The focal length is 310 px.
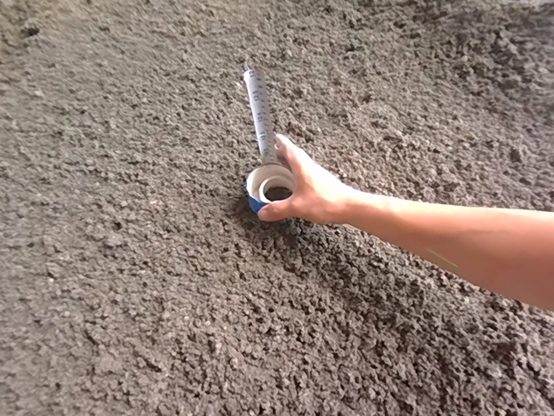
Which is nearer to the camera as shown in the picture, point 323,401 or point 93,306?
point 323,401

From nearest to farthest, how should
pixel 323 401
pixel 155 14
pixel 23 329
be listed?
pixel 323 401 < pixel 23 329 < pixel 155 14

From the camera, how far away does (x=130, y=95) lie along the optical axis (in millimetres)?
645

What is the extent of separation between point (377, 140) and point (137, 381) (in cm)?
50.5

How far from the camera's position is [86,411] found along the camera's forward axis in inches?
14.10

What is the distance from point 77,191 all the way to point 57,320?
8.39 inches

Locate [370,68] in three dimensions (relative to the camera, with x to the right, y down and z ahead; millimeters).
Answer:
(193, -288, 641)

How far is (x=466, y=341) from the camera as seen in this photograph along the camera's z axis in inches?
14.88

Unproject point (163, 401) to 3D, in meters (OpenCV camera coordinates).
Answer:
(-0.135, 0.230, 0.368)

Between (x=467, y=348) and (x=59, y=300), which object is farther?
(x=59, y=300)

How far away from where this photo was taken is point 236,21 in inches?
30.36

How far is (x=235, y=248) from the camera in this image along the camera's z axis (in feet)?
1.48

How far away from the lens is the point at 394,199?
0.36 m

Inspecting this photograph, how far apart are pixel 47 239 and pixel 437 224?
1.783 ft

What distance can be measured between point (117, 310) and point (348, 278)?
1.029ft

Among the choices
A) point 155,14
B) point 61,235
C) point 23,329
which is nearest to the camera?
point 23,329

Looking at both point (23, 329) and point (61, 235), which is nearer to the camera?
point (23, 329)

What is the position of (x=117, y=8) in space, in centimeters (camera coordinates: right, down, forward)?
(-40.2, -50.1, 78.0)

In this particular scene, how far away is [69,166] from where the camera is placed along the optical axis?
549 mm

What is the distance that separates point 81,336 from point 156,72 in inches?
21.42

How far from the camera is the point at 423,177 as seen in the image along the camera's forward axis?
0.51 m

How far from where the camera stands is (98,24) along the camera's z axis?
0.76 meters

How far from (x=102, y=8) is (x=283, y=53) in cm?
47.7
